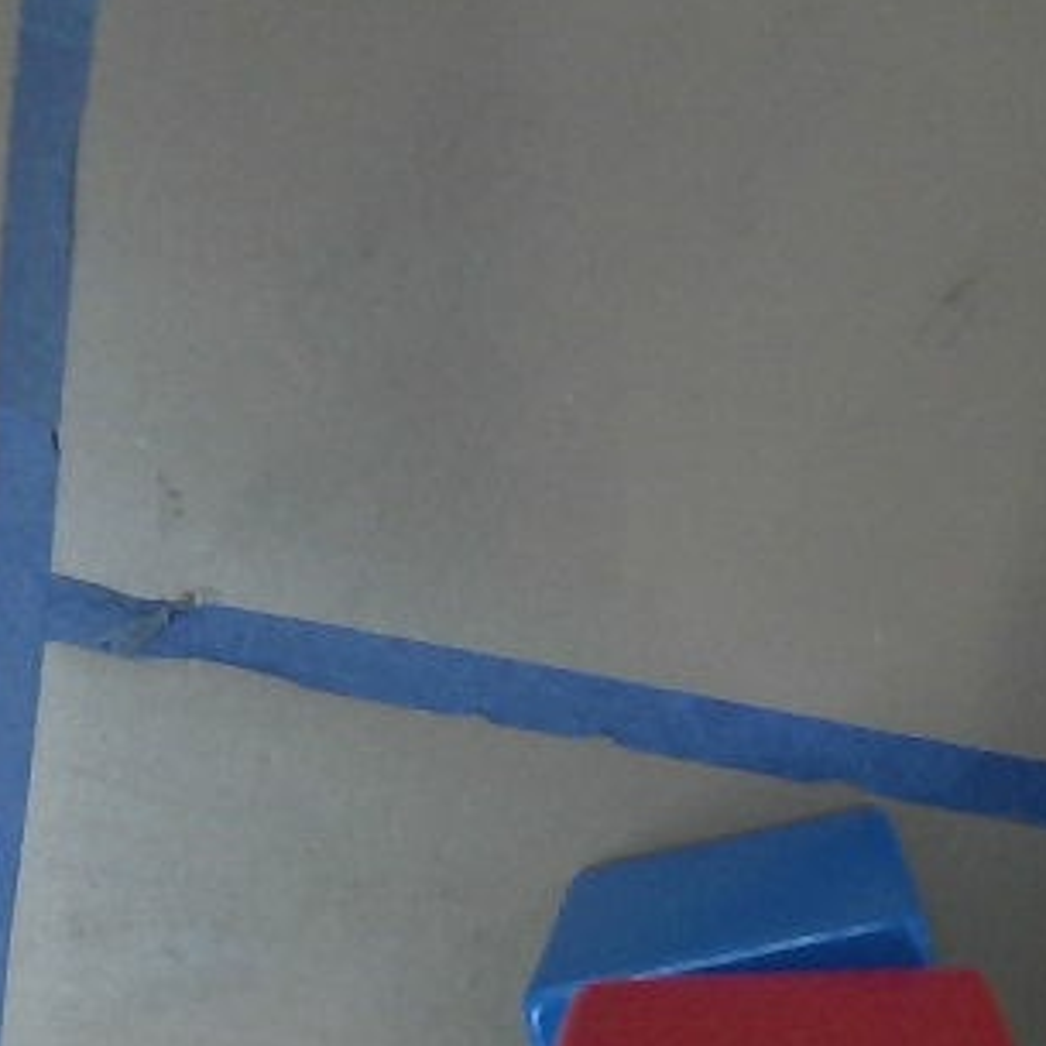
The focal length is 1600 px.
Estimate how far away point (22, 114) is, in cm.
21.3
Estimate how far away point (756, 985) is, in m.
0.182
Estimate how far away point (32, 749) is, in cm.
23.3
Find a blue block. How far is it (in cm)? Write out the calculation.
Pixel: (817, 896)
Edges: (534, 978), (911, 874)
Apparent size = √((911 - 534)² + (978 - 874)²) = 391 px
Physical size ≈ 4.9 cm
Depth = focal length × physical size / apparent size = 1600 × 4.9 / 391 = 20.1 cm
